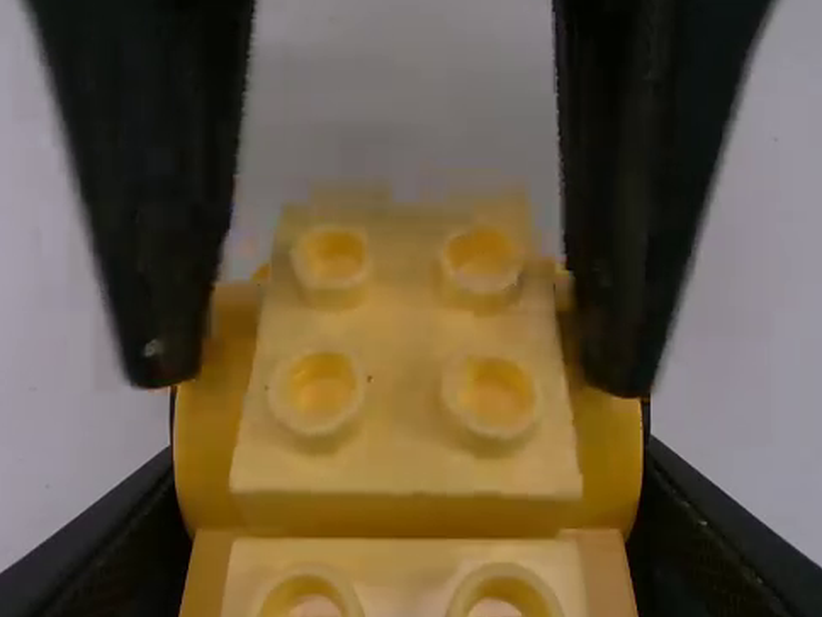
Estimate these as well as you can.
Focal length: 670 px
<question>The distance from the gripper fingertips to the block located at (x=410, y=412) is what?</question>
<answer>3.4 centimetres.</answer>
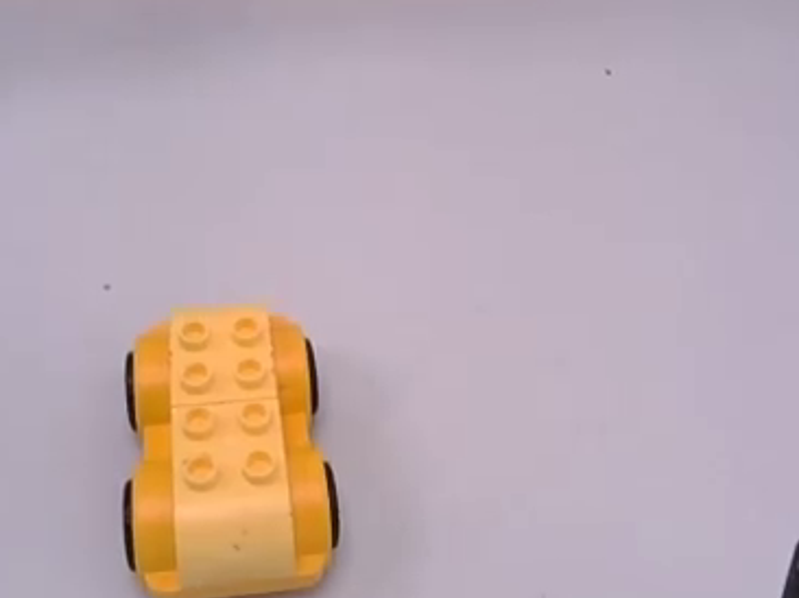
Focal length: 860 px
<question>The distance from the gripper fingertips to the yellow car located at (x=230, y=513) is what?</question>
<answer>14.3 centimetres.</answer>
